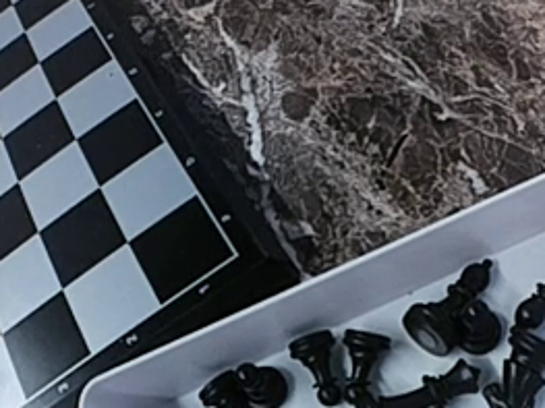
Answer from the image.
does the camera sit more than 400 millimetres from point 179,52
(A) Yes
(B) No
B
between point 208,402 and point 85,216 which is further from camera
(A) point 208,402
(B) point 85,216
B
between point 36,373 and point 13,135 which is further from camera
(A) point 36,373
(B) point 13,135
B
How far off is point 535,63 from whoever took this picture?
(A) 273 millimetres
(B) 60 millimetres
(C) 28 millimetres
(D) 128 millimetres
A
